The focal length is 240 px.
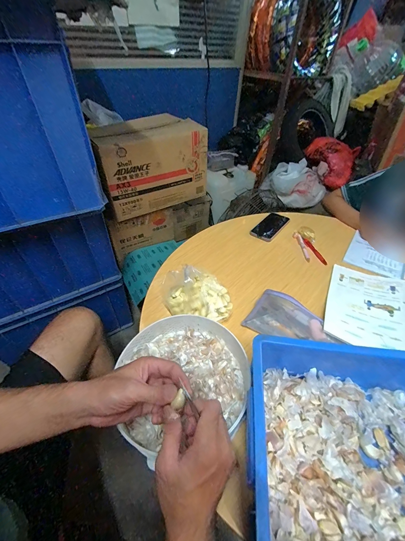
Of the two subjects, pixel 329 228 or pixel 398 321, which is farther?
pixel 329 228

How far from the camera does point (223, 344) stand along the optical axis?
507 millimetres

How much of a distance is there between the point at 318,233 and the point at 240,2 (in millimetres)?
1141

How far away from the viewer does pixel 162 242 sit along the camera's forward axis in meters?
1.057

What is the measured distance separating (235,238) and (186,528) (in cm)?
70.4

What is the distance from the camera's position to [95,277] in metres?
0.860

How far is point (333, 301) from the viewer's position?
60.3 centimetres

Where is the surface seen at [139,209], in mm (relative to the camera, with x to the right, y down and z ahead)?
(-233, -224, 875)

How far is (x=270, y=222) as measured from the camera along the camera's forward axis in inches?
34.49

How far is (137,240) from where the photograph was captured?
0.983m

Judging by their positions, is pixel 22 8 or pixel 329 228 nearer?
pixel 22 8

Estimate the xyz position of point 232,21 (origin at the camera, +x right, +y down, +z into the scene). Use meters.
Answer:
(0.138, -1.163, 1.110)

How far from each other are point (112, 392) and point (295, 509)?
290 millimetres

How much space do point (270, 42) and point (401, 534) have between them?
174.9 cm

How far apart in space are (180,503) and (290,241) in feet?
2.336

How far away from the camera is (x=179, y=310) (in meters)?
0.559

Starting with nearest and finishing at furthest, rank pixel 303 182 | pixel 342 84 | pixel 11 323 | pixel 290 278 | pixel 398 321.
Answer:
pixel 398 321, pixel 290 278, pixel 11 323, pixel 303 182, pixel 342 84

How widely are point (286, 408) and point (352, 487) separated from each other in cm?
11.8

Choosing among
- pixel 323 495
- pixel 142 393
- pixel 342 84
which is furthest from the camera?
pixel 342 84

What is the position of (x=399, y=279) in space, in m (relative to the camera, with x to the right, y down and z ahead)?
(0.536, 0.024, 0.646)

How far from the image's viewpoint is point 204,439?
0.848 ft

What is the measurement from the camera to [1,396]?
11.94 inches
